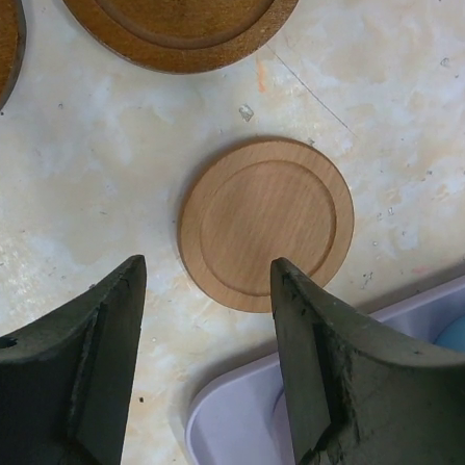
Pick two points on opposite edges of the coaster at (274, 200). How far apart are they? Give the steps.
True span ≈ 8.8 cm
Edge pixels: (184, 261), (346, 185)
Span in pixels = √((346 − 184)² + (261 − 185)²) = 179 px
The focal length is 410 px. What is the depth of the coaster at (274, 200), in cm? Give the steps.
Distance = focal length × true span / span in pixels = 410 × 8.8 / 179 = 20.2 cm
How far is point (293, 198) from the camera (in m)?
0.198
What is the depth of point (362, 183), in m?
0.208
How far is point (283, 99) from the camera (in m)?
0.191
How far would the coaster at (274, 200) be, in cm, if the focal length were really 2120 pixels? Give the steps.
Distance = focal length × true span / span in pixels = 2120 × 8.8 / 179 = 104.2 cm
